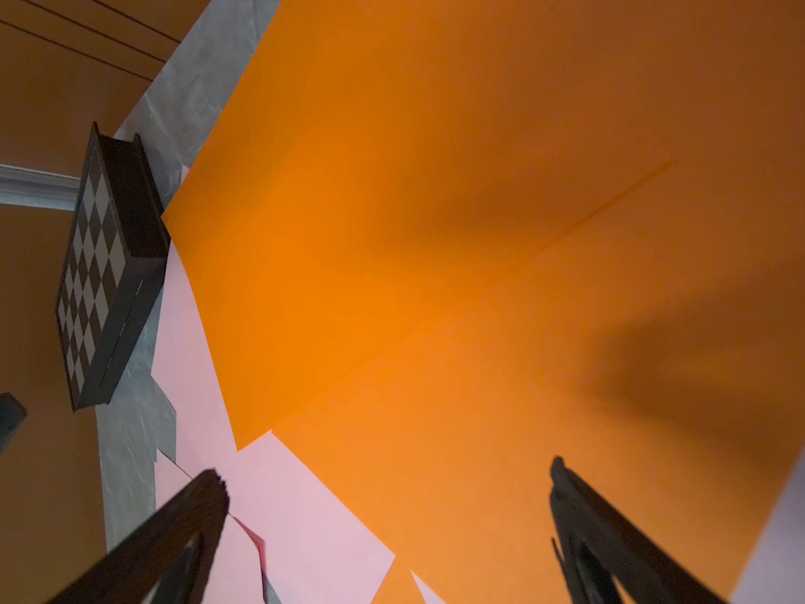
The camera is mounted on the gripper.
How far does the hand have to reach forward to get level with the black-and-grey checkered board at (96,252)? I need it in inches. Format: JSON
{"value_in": 10.7}

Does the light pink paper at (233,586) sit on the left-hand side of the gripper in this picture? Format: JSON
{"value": true}

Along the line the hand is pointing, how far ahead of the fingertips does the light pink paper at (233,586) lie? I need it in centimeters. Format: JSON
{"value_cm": 8.5}

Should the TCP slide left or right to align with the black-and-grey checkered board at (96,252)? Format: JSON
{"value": "left"}

